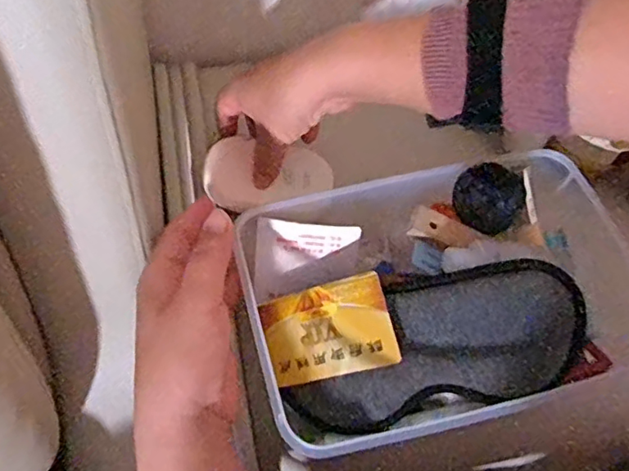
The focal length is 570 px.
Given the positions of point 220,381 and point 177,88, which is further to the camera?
point 177,88

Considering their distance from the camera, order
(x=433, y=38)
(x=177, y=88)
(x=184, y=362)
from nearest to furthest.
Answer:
(x=184, y=362)
(x=433, y=38)
(x=177, y=88)

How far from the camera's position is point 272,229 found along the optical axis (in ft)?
1.21

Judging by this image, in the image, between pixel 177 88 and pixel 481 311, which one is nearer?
pixel 481 311

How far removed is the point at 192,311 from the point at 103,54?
138mm

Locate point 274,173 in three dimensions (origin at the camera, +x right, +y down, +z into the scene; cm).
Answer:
(-3.3, -5.1, 45.9)

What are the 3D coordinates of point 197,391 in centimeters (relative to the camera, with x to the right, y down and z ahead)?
(-6.0, 8.0, 28.9)

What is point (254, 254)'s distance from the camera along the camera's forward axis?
38.4 cm

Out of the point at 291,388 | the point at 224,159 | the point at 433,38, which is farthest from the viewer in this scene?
the point at 224,159

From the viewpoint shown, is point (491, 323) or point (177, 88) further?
point (177, 88)

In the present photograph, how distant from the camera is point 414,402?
350 millimetres

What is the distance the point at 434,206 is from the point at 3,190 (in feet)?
0.88

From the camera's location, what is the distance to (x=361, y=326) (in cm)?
34.2

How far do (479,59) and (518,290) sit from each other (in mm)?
138

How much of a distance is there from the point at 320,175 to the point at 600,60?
23.2cm

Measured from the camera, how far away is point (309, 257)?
0.38m

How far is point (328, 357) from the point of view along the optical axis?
0.35 meters

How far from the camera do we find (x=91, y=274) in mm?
354

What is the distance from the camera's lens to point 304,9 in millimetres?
543

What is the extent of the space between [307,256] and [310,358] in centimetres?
6.6

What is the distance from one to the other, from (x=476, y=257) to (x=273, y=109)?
0.16 m

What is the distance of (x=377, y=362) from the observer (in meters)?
0.34

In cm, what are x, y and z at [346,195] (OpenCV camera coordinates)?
(2.0, -2.7, 37.5)
